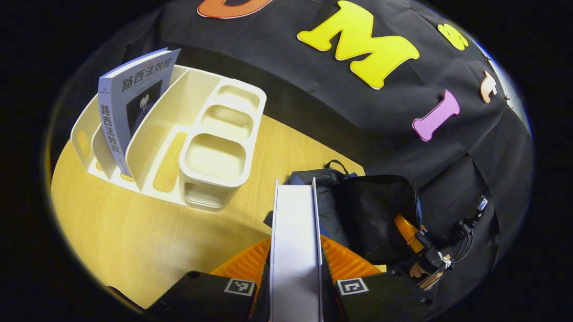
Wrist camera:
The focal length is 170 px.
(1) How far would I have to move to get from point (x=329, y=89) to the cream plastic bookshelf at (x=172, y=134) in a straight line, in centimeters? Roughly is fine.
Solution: 50 cm
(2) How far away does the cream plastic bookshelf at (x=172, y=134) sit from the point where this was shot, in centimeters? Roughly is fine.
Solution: 33 cm
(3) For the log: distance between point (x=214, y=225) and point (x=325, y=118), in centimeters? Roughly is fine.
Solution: 53 cm
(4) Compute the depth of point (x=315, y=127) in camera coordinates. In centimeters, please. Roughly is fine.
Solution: 62 cm
